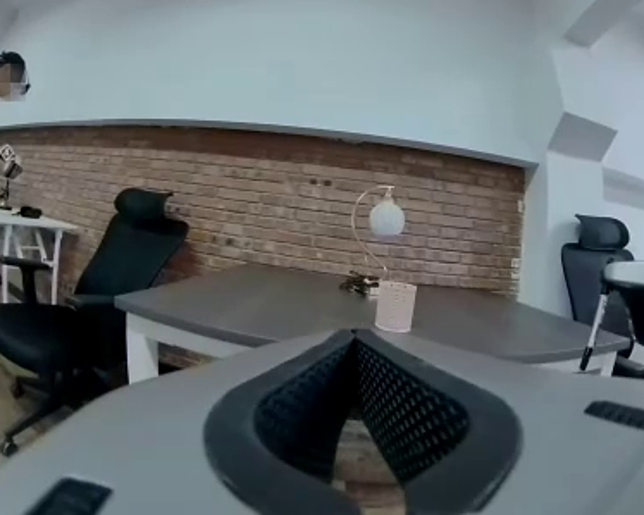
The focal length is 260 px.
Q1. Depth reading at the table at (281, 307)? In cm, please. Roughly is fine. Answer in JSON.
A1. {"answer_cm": 70}

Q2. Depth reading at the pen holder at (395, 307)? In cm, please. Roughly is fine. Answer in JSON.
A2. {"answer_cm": 58}

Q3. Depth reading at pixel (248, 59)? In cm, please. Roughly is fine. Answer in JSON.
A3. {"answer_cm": 111}

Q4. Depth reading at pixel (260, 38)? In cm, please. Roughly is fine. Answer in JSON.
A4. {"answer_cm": 109}

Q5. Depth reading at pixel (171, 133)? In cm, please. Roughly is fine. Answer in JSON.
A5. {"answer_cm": 132}

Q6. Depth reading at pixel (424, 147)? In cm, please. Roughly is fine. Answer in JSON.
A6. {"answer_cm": 111}

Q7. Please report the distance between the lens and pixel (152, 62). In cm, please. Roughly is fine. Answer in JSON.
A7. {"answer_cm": 117}

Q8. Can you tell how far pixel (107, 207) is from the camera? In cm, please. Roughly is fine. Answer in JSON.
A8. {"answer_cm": 141}

